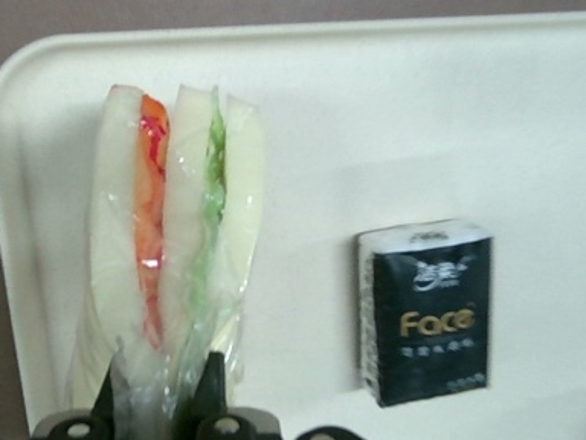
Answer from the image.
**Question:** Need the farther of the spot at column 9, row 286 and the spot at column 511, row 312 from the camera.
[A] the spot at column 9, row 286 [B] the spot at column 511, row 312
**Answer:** [B] the spot at column 511, row 312

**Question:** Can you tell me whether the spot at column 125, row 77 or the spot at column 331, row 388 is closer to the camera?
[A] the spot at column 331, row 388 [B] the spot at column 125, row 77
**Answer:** [B] the spot at column 125, row 77

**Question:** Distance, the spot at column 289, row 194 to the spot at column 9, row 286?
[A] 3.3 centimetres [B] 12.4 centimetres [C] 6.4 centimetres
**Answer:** [B] 12.4 centimetres

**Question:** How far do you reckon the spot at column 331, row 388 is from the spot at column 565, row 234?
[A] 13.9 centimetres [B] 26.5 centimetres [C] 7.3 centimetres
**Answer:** [A] 13.9 centimetres

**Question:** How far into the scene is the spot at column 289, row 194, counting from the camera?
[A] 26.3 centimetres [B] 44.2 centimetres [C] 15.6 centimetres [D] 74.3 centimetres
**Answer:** [A] 26.3 centimetres

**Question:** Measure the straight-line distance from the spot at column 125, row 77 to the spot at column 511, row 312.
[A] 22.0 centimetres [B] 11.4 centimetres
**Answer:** [A] 22.0 centimetres

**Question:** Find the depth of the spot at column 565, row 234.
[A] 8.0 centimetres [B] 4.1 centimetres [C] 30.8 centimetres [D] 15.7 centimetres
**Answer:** [C] 30.8 centimetres

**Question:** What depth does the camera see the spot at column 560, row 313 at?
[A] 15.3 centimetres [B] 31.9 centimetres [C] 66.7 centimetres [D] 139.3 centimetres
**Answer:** [B] 31.9 centimetres

